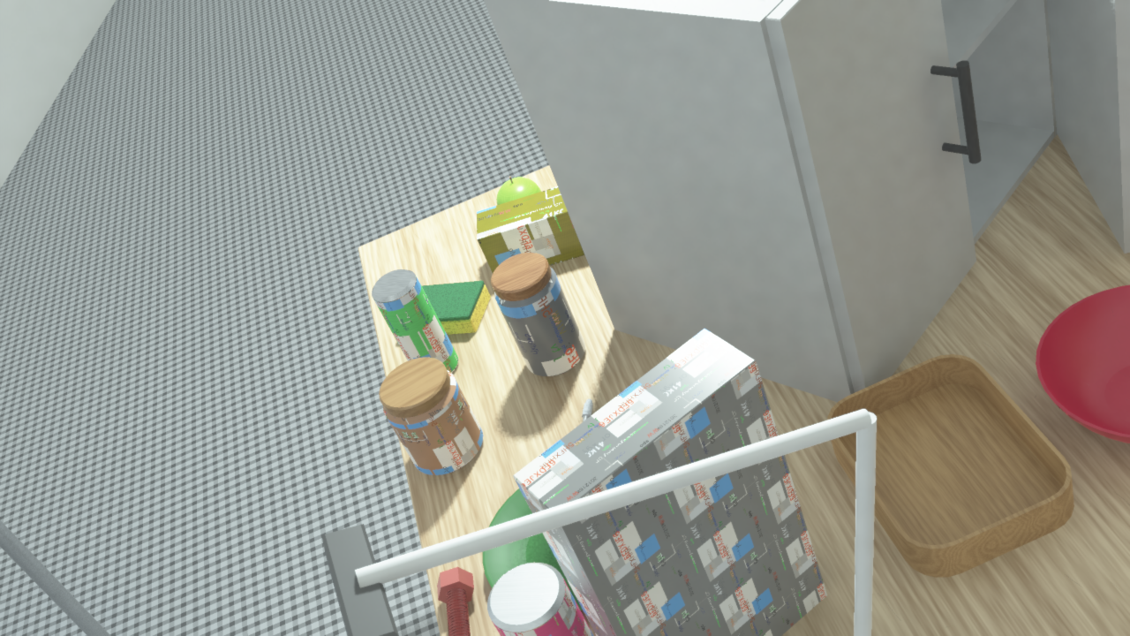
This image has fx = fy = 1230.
is the jar near (431, 416) closer than 200 cm to the camera
a: No
b: Yes
b
How far off is the can near (412, 318) from whoever took this picture?
a: 40 cm
b: 134 cm
c: 22 cm
d: 73 cm
b
What's the as-the-crow-flies distance from the can near (412, 318) to the jar near (431, 416)?
a: 22 cm
b: 15 cm
c: 33 cm
b
How far are the box near (691, 534) and the tray near (956, 466) from each other?
a: 32 cm
b: 59 cm
a
Of the box near (691, 534) and the spot at pixel (313, 154), which one is farther from the camera?
a: the spot at pixel (313, 154)
b: the box near (691, 534)
a
